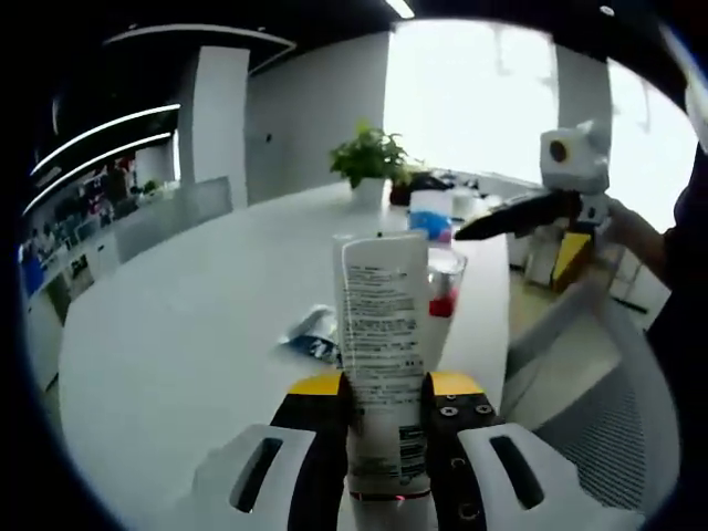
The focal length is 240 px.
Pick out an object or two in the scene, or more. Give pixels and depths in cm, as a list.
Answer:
- white tube [382, 332]: 10.3 cm

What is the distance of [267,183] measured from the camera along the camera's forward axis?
278.6 centimetres

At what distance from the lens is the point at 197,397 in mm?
206

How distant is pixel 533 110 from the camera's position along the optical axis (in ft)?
4.598

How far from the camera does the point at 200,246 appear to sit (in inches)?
24.11

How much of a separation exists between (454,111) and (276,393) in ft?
7.892

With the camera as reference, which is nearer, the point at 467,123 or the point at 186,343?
the point at 186,343

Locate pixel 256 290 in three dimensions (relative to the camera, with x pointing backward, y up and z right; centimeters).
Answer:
(-42.3, -3.5, -24.2)

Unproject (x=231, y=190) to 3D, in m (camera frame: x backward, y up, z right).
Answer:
(-2.214, 0.947, -1.681)

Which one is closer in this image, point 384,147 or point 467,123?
point 384,147

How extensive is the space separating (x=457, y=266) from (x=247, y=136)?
3527 mm

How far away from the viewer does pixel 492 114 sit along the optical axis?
5.288 ft

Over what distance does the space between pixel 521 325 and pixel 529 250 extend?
88.2 centimetres

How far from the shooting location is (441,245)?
63.6 cm

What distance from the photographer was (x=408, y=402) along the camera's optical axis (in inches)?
3.78

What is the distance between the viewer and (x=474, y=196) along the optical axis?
1140 millimetres

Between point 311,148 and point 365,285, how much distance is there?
282.3cm

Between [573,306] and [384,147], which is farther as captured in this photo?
[384,147]
